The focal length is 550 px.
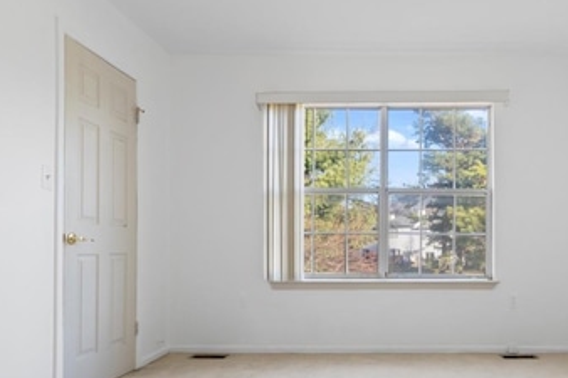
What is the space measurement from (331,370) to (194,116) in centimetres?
252

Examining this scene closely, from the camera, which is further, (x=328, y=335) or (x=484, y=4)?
(x=328, y=335)

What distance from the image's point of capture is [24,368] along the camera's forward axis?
3.04 m

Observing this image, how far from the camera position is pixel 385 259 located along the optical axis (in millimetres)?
4720

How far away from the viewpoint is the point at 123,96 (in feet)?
14.1

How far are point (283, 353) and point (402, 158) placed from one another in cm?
200

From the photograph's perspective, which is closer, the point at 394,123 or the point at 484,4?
the point at 484,4

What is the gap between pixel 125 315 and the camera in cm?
417

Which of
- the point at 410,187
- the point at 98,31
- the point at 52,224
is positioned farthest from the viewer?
the point at 410,187

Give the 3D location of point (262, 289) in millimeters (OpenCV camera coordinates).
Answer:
(-162, 885, 4810)

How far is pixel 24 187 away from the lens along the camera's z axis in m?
3.14

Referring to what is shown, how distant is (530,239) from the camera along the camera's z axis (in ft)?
14.6

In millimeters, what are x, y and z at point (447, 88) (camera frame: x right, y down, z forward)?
(1437, -878, 4682)

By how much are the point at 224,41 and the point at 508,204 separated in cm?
275

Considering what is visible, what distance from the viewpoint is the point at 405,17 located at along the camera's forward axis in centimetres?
401

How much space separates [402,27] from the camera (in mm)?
4194

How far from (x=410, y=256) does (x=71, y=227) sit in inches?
105

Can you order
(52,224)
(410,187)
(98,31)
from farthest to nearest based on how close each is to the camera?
(410,187) → (98,31) → (52,224)

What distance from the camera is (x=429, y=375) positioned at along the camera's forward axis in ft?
12.0

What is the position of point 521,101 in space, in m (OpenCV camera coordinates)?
(2.08, -0.77, 4.58)

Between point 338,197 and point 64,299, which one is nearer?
point 64,299

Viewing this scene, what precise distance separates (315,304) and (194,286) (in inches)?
42.2

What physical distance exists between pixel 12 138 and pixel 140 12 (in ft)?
5.41
